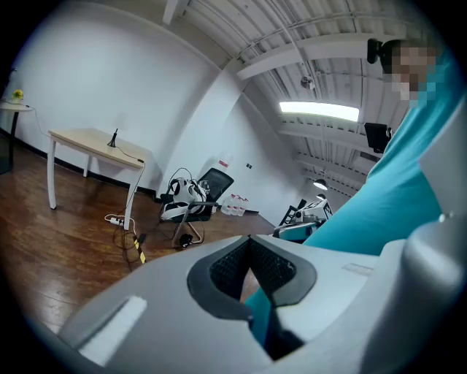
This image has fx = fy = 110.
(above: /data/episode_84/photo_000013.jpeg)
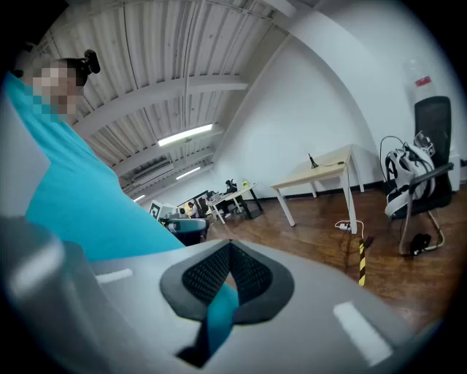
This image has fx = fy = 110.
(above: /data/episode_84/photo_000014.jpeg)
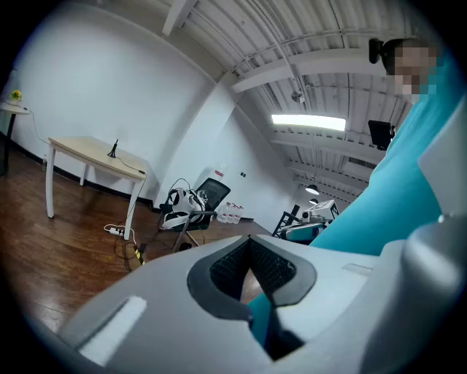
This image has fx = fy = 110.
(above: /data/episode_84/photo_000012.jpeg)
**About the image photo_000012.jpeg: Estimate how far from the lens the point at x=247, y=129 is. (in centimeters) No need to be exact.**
I'd estimate 340 cm.

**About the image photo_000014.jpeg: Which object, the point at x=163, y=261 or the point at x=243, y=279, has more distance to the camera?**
The point at x=243, y=279.

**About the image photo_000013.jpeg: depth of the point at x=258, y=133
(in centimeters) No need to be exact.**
It's roughly 337 cm from the lens.

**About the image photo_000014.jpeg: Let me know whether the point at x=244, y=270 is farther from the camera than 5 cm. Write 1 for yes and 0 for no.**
1

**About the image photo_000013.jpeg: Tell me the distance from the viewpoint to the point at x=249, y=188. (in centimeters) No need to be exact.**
I'd say 375 cm.

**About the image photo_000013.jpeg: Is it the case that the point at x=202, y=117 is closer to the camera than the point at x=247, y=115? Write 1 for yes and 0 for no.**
1

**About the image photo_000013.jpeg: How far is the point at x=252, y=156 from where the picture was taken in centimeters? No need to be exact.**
It's about 347 cm away.

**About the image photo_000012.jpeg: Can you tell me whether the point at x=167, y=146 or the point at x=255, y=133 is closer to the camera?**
the point at x=167, y=146

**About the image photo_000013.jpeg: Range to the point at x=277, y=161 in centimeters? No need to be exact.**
I'd estimate 427 cm.

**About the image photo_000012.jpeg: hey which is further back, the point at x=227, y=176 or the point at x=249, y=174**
That would be the point at x=249, y=174.

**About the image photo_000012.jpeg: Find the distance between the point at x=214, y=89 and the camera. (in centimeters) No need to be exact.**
218 cm.

